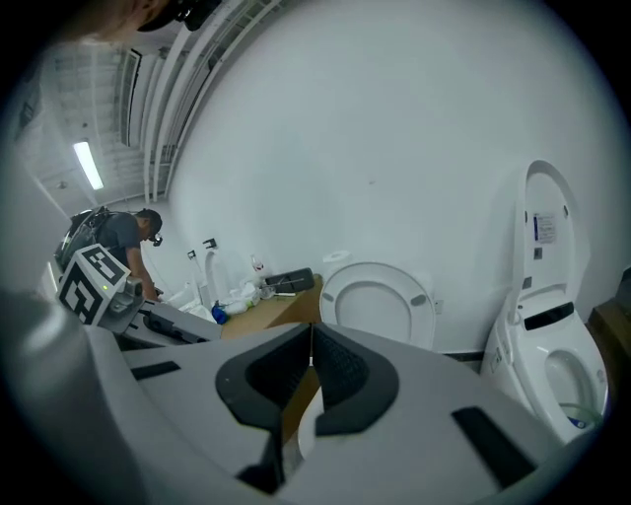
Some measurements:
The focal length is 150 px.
Query: Which is nearer in depth, the spot at 315,330 or the spot at 342,197?
Result: The spot at 315,330.
Query: Now determine: the spot at 420,258 or the spot at 272,334, which is farther from the camera?
Result: The spot at 420,258.
Query: Less than 13 inches from the camera: is that where the spot at 335,180 is? Yes or no?
Result: No.
Query: Need depth of the spot at 360,120 from the camera.
Result: 19.6 inches.
Query: How far does the spot at 339,126 lie from the point of view of this shot?
Result: 21.5 inches.
Query: Based on this photo, what's the distance between the spot at 272,334 and the spot at 342,197?
Result: 26.0 inches.
Query: What is the Euclidean distance between the spot at 335,180 and the spot at 339,126?
Result: 9.7 inches.
